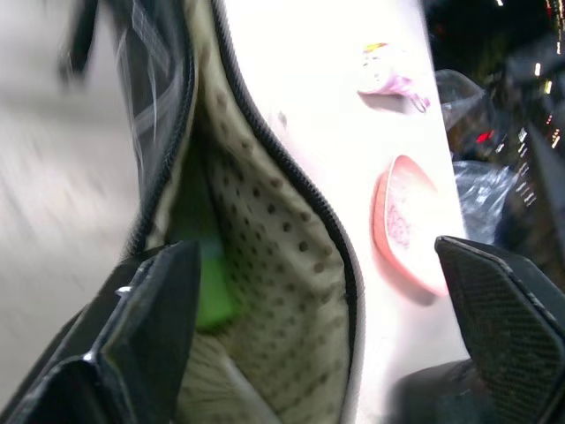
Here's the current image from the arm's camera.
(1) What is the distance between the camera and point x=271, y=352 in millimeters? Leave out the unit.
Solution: 153
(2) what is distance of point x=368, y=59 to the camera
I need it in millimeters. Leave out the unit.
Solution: 412
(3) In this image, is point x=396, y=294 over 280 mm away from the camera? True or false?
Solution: true
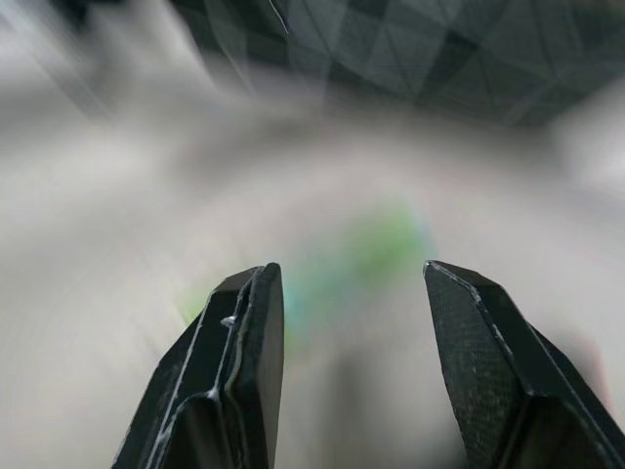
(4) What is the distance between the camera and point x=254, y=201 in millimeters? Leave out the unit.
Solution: 192
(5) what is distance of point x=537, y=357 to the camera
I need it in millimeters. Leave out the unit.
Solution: 61
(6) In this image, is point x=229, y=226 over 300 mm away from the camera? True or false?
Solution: false
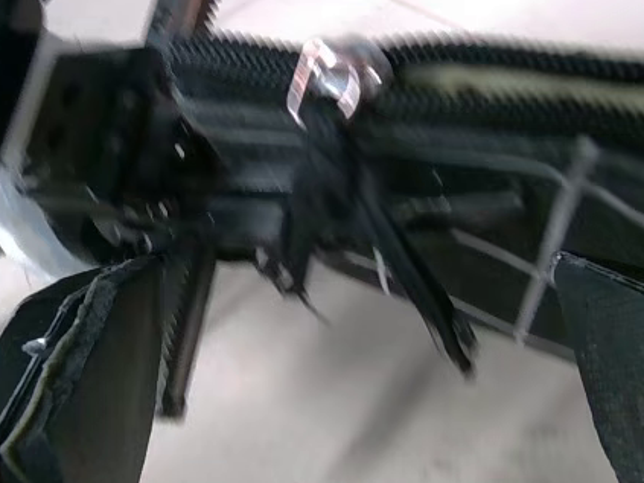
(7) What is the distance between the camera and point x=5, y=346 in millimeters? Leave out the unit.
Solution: 64
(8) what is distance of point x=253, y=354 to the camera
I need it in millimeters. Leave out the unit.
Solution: 232
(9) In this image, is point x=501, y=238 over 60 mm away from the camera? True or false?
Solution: true
